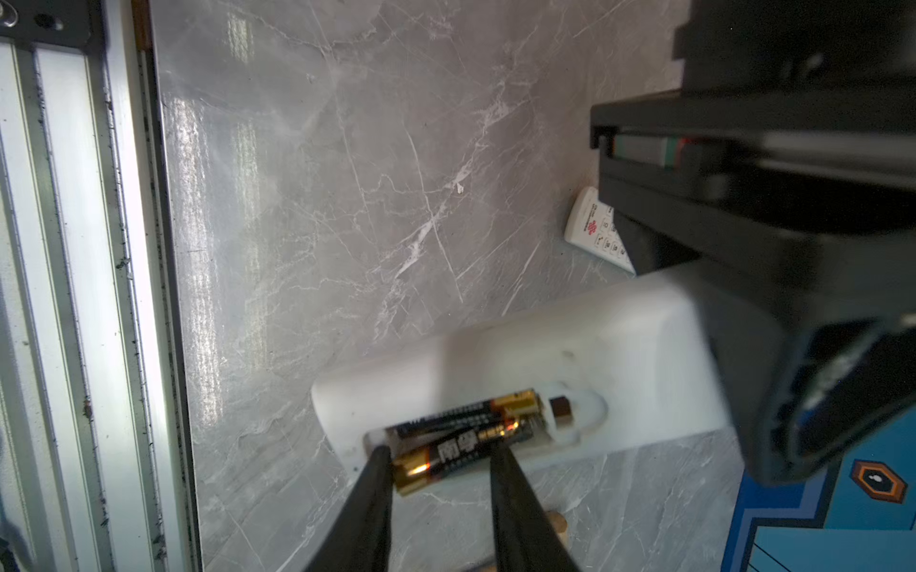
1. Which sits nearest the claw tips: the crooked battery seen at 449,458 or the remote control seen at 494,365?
The crooked battery.
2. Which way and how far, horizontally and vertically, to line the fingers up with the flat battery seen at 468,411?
0.3 inches right and 0.6 inches up.
